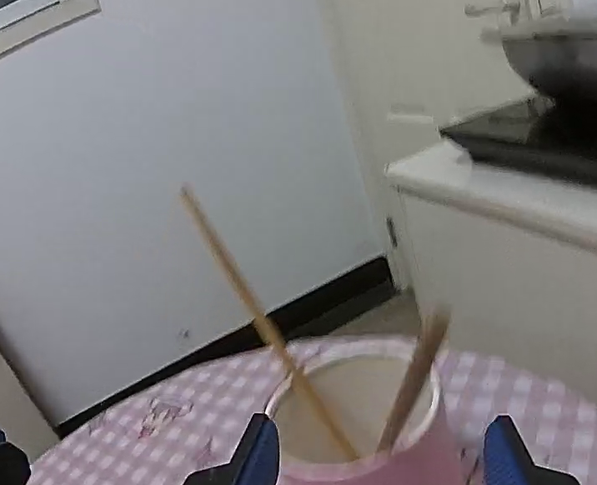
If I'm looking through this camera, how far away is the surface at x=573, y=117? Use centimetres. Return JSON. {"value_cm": 49.5}
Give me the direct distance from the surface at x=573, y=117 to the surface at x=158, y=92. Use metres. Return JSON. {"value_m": 1.274}
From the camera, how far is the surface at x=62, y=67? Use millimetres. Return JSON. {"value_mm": 1368}
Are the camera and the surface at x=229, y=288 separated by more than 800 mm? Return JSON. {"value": true}
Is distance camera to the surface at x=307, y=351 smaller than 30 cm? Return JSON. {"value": false}
